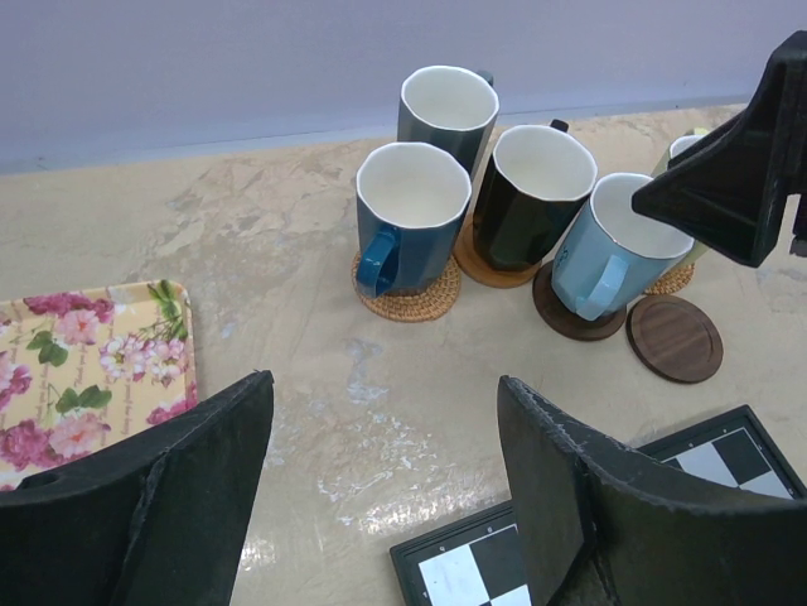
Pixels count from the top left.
Q: A guess about which side of the light blue cup at column 614, row 251 the dark blue cup at column 412, row 188 is on turned out correct. Which side was guessed, left or right?
A: left
Q: If I tell you to grab whichever is farther left in the image, which do you take, the dark blue cup at column 412, row 188 or the light blue cup at column 614, row 251?
A: the dark blue cup
